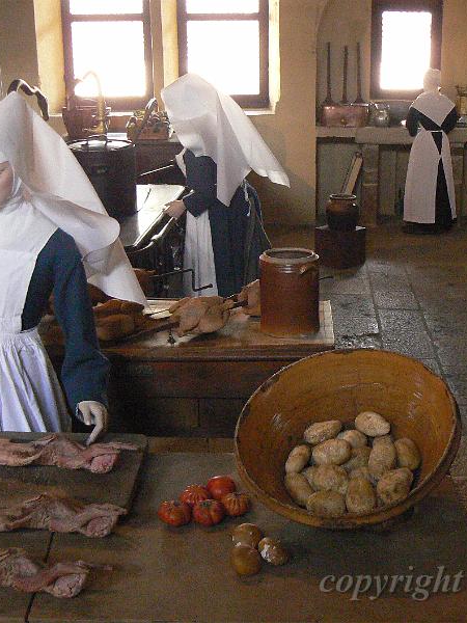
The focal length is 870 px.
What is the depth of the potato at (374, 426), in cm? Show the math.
Edge pixels: (354, 424), (390, 424)
Physical size: about 9.4 cm
Size in the image = 390 - 354 = 36 px
Depth = focal length * physical size / size in the image = 870 * 9.4 / 36 = 227.2 cm
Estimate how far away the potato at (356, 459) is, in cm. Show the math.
Edge pixels: (342, 465), (367, 465)
Physical size: about 6.4 cm
Size in the image = 367 - 342 = 25 px
Depth = focal length * physical size / size in the image = 870 * 6.4 / 25 = 222.7 cm
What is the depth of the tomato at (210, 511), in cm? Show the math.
Edge pixels: (191, 512), (225, 513)
Physical size: about 7.9 cm
Size in the image = sqrt((225 - 191)^2 + (513 - 512)^2) = 34 px
Depth = focal length * physical size / size in the image = 870 * 7.9 / 34 = 202.1 cm
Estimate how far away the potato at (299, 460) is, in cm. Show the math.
Edge pixels: (304, 444), (292, 473)
Physical size: about 8.0 cm
Size in the image = sqrt((304 - 292)^2 + (473 - 444)^2) = 31 px
Depth = focal length * physical size / size in the image = 870 * 8.0 / 31 = 224.5 cm
